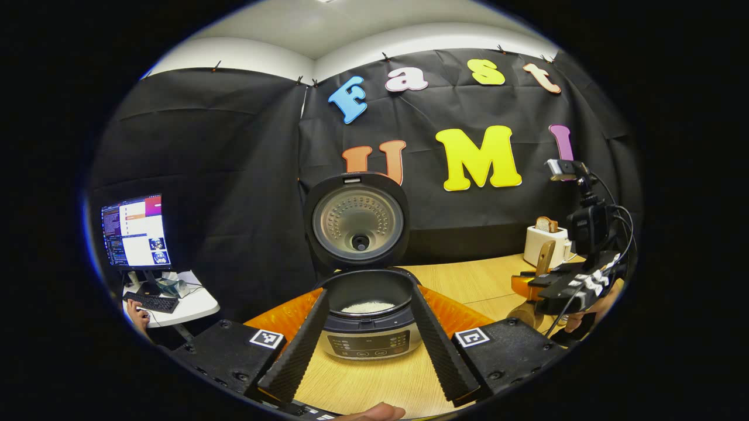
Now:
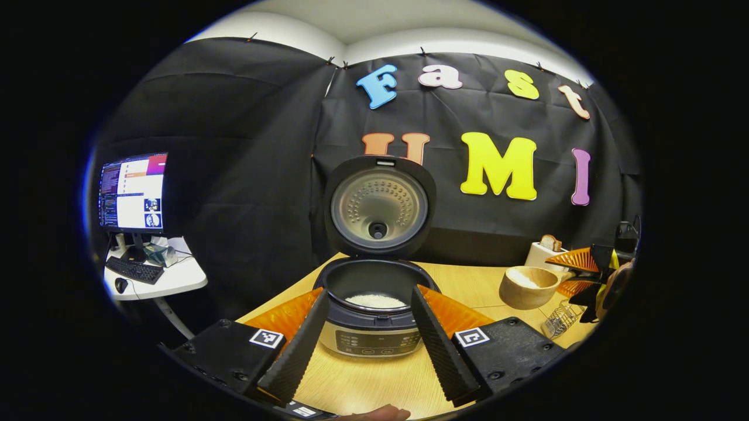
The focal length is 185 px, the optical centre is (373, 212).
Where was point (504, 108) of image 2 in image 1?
[472, 99]
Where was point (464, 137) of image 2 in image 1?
[439, 136]
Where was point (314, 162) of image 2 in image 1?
[301, 185]
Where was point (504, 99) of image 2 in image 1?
[471, 90]
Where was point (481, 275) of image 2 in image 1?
[480, 268]
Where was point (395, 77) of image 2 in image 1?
[363, 88]
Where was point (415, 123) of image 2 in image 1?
[390, 130]
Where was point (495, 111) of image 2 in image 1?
[465, 104]
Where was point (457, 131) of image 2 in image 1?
[430, 131]
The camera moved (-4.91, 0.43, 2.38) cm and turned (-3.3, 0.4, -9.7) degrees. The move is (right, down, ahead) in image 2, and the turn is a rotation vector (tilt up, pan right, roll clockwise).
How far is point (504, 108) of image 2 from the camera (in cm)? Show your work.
In image 1: (472, 99)
Lens distortion: too large to triangulate
Estimated depth ≈ 52.0 cm
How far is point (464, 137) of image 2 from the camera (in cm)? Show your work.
In image 1: (439, 136)
Lens distortion: too large to triangulate
Estimated depth ≈ 62.6 cm
